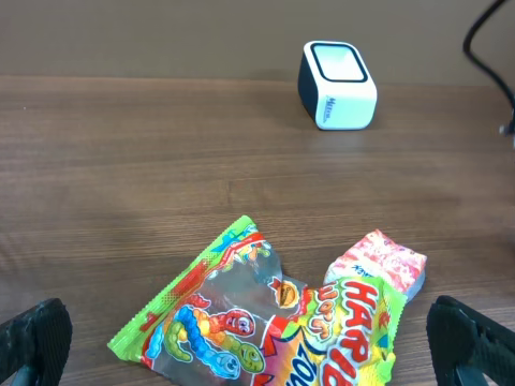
The width of the scanner at column 338, row 83 is 4.4 inches.
The camera is separated from the Haribo bag at column 261, row 321 by 7.9 inches.
The 3D distance between the scanner at column 338, row 83 and the Haribo bag at column 261, row 321 comes to 14.5 inches.
